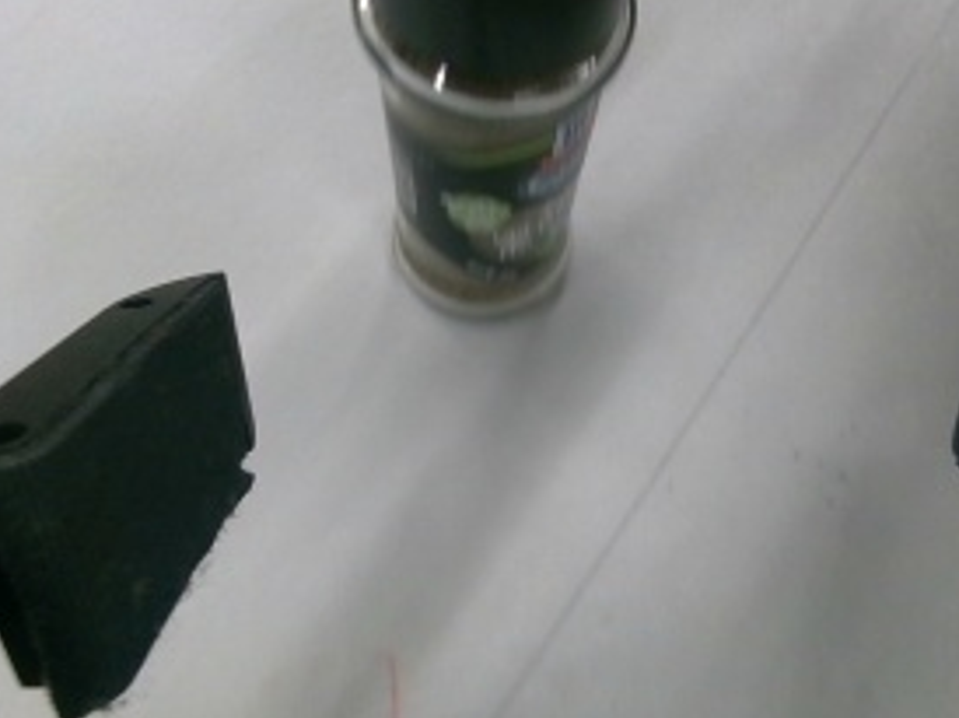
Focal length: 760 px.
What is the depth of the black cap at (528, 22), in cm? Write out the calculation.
True span ≈ 3.3 cm
Endpoints: (379, 22), (617, 22)
Span in the image = 617 − 379 = 238 px
Distance = focal length × true span / span in the image = 760 × 3.3 / 238 = 10.5 cm
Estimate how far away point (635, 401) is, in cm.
17.6
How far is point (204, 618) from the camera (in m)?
0.15
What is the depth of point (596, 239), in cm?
18.9
